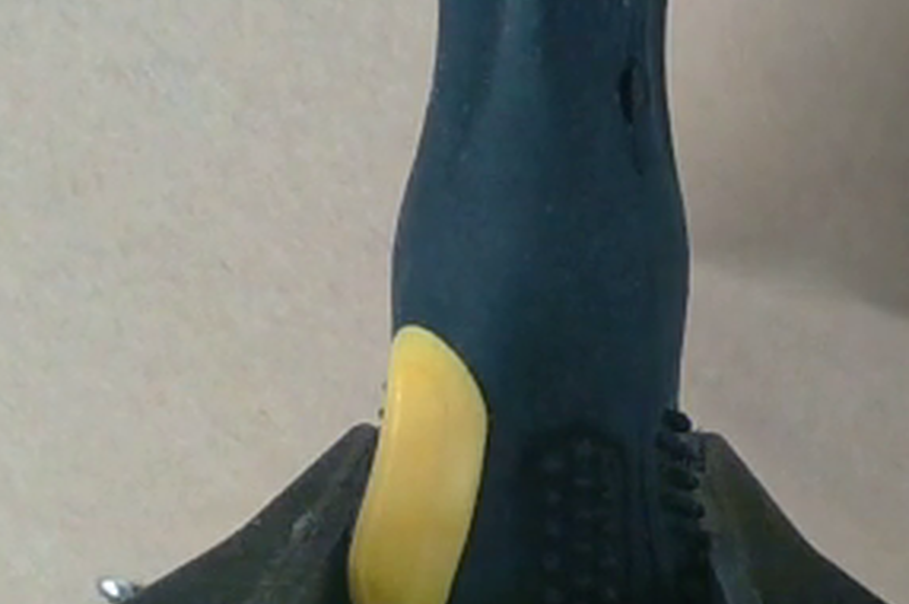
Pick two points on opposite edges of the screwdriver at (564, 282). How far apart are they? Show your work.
Real size ~ 2.2 cm
Opposite edges: (394, 278), (683, 286)
Size in the image = sqrt((683 - 394)**2 + (286 - 278)**2) = 289 px
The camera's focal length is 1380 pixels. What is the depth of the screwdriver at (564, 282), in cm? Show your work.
Distance from the camera = focal length * real size / size in the image = 1380 * 2.2 / 289 = 10.5 cm
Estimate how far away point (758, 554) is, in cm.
10.4
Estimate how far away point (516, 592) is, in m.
0.10
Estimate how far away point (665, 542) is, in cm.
10.7
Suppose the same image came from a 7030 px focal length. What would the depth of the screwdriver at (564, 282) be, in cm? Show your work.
Distance from the camera = focal length * real size / size in the image = 7030 * 2.2 / 289 = 53.5 cm
